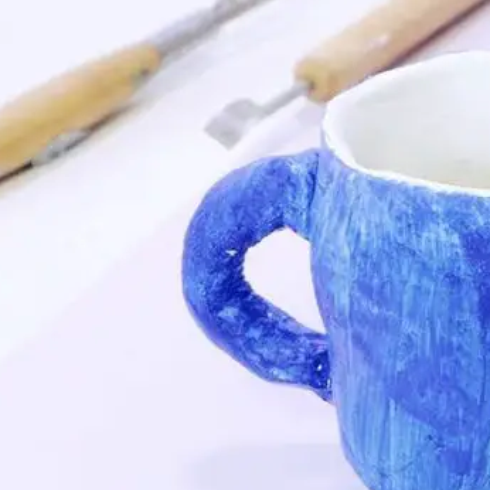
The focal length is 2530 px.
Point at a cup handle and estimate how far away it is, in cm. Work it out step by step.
Pixel: (228, 286)
Edges: (244, 167), (266, 378)
Span in the image = √((266 - 244)² + (378 - 167)²) = 212 px
Actual span ≈ 2.9 cm
Distance = focal length × actual span / span in the image = 2530 × 2.9 / 212 = 34.6 cm
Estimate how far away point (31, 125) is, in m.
0.452
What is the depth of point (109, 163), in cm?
45.8
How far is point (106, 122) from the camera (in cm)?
47.6
